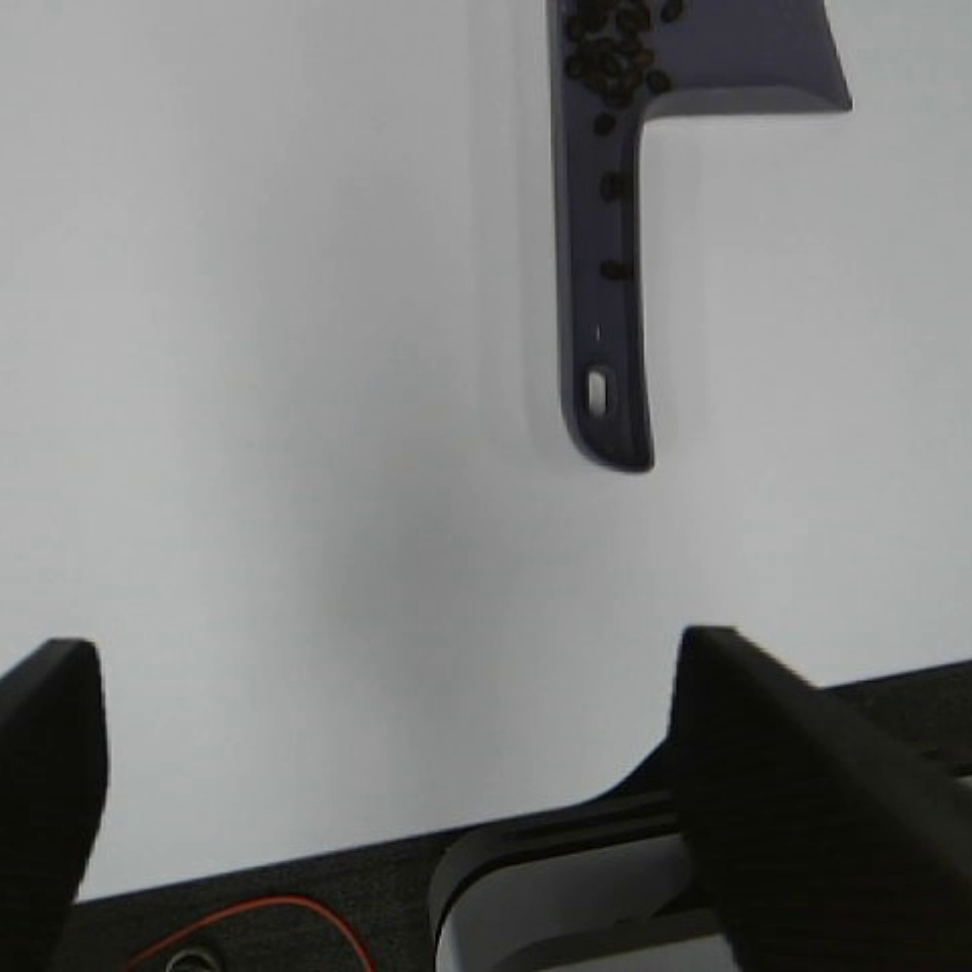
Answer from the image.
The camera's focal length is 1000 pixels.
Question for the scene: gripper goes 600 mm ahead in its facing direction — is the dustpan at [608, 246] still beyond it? No.
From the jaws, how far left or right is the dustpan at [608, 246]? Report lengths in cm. 9.1 cm to the right.
